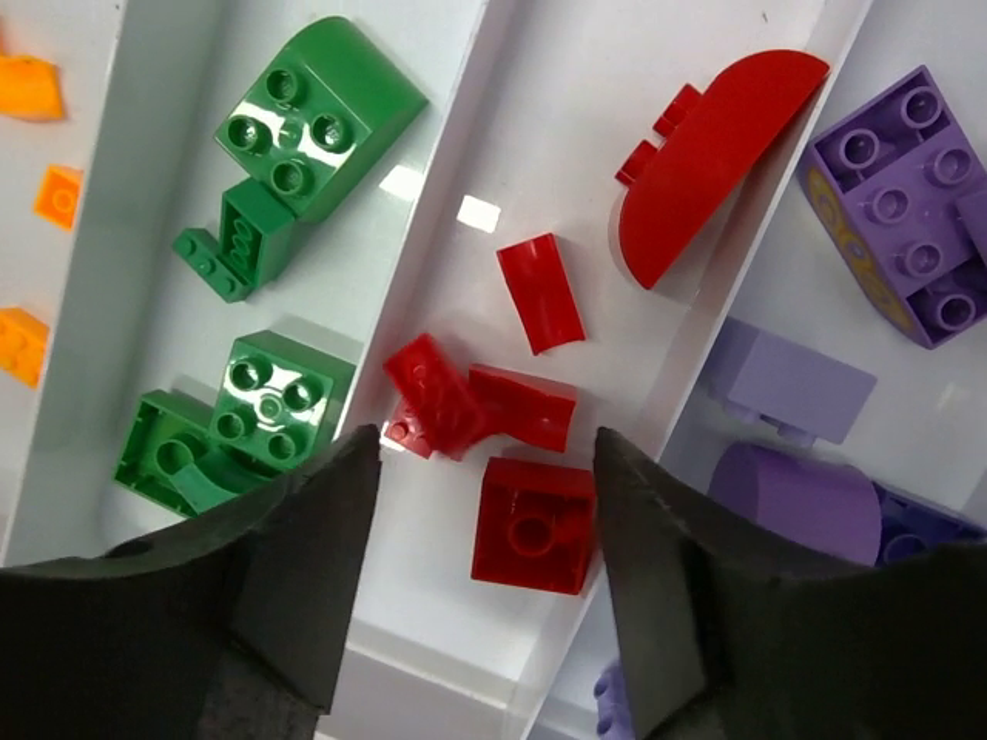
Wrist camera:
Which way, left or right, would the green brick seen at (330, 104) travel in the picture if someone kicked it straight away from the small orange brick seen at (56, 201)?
Right.
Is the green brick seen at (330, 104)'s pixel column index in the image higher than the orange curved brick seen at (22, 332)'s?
Yes.
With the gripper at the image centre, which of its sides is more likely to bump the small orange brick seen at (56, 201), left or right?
Left.
